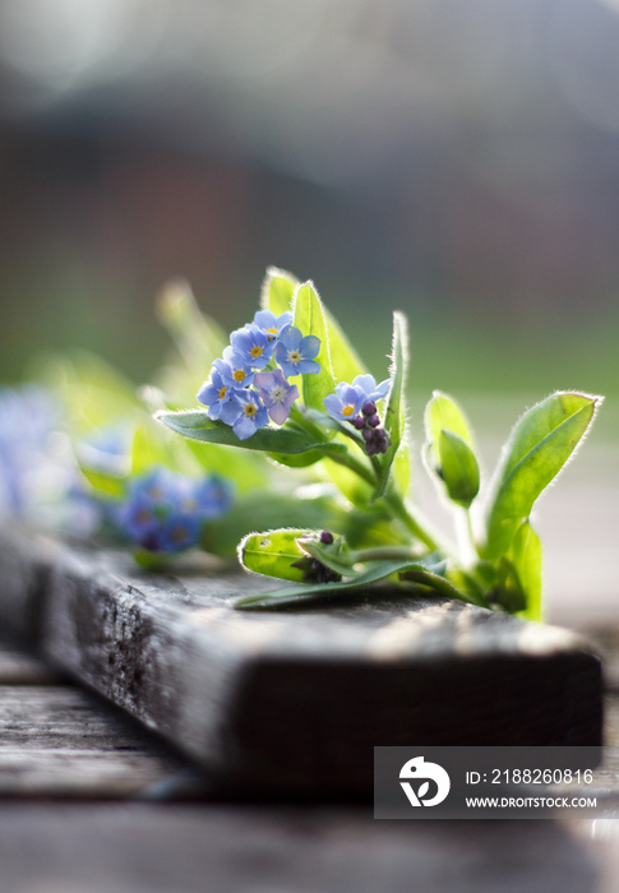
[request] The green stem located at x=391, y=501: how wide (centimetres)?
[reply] 0.3 centimetres
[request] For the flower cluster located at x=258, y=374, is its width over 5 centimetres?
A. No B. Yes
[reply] A.
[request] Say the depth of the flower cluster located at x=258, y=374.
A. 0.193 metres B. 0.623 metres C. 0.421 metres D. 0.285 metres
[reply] D.
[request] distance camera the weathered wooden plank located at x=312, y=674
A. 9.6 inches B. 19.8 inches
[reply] A.
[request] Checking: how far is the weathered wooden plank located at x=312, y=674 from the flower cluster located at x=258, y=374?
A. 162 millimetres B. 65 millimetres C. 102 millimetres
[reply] B.
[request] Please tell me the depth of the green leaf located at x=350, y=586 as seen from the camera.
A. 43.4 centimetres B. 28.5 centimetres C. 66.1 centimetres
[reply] B.
